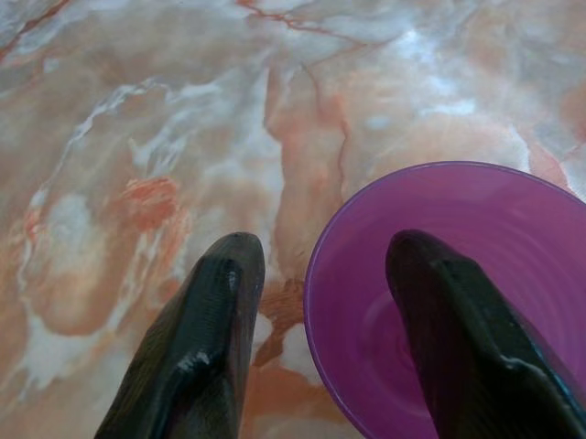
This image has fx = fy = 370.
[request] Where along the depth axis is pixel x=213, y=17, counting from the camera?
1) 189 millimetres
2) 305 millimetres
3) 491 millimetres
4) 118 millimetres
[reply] 2
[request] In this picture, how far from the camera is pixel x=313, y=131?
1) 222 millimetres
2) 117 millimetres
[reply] 1
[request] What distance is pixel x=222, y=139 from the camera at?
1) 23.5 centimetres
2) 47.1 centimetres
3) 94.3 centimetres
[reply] 1
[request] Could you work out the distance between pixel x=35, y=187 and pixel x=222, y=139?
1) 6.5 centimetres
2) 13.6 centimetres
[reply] 2
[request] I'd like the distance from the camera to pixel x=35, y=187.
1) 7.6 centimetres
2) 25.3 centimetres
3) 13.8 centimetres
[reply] 2
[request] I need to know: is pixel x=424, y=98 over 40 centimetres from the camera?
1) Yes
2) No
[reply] 2
